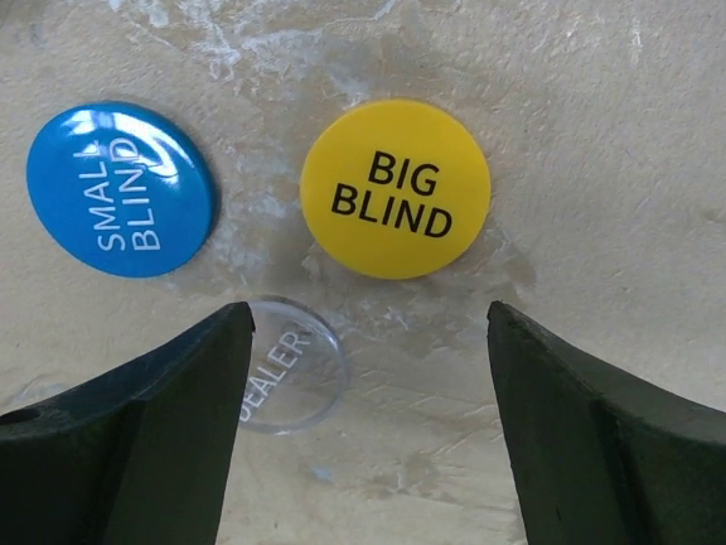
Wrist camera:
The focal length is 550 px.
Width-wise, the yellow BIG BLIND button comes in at five centimetres.
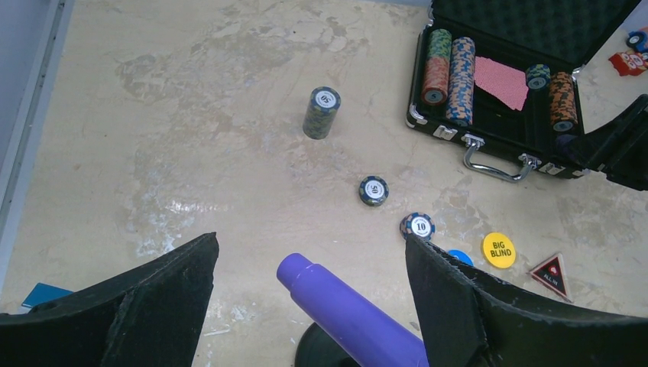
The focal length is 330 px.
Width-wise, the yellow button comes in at five centimetres.
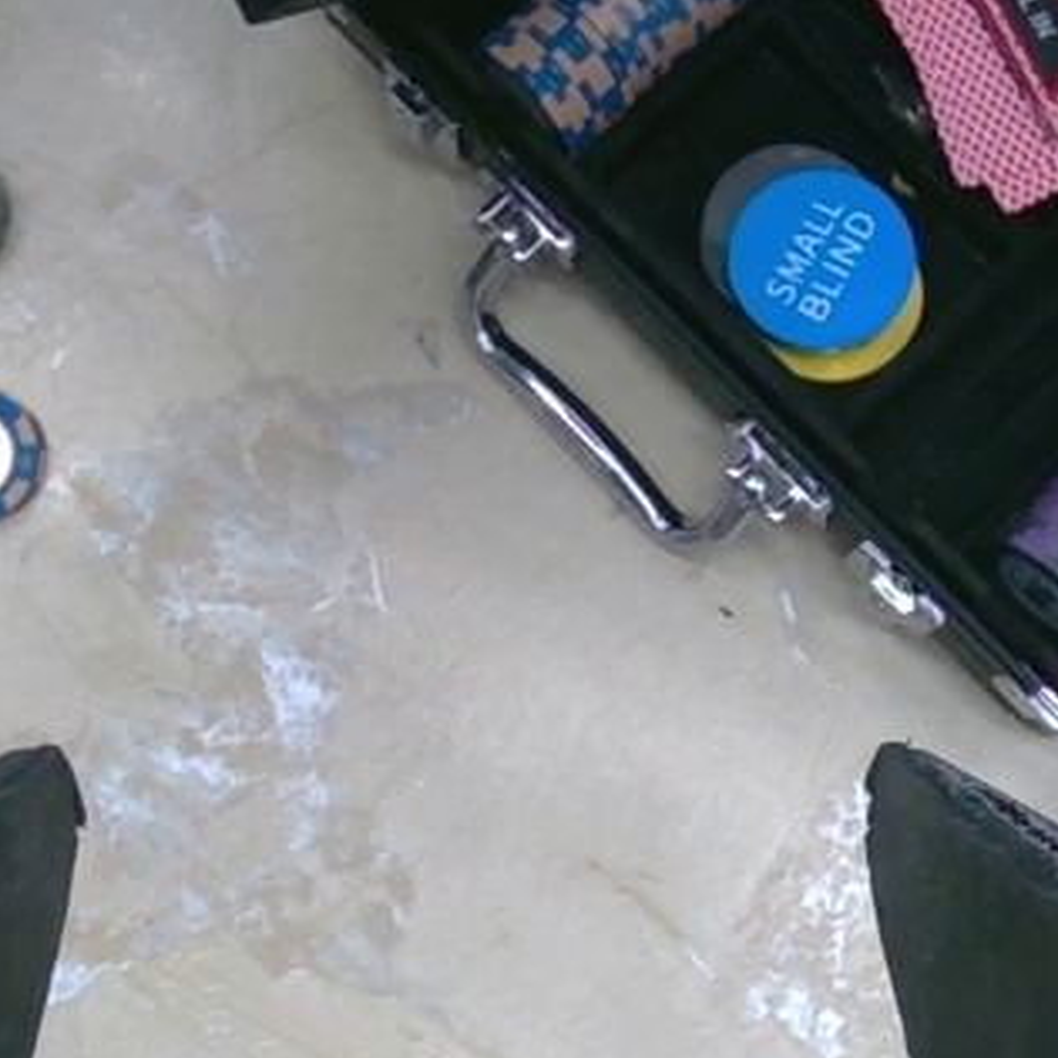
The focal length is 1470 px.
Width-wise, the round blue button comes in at five centimetres.
